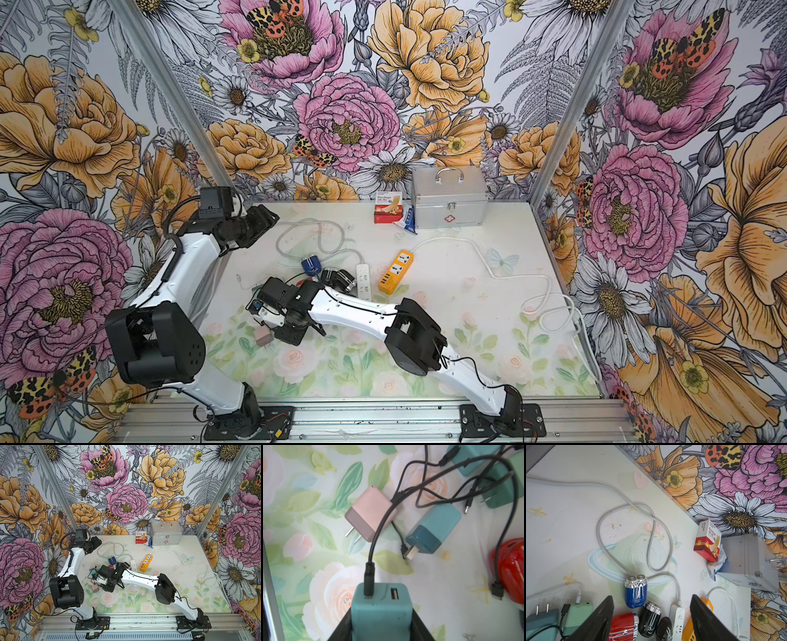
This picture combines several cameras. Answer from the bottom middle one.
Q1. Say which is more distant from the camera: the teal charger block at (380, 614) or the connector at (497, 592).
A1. That's the connector.

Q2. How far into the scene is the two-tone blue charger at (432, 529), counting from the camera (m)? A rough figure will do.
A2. It's 0.10 m away.

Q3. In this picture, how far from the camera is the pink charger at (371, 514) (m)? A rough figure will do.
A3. Somewhere near 0.11 m.

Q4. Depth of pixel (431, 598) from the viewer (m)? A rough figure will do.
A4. 0.14 m.

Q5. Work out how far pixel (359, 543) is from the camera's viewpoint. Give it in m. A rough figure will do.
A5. 0.14 m or so.

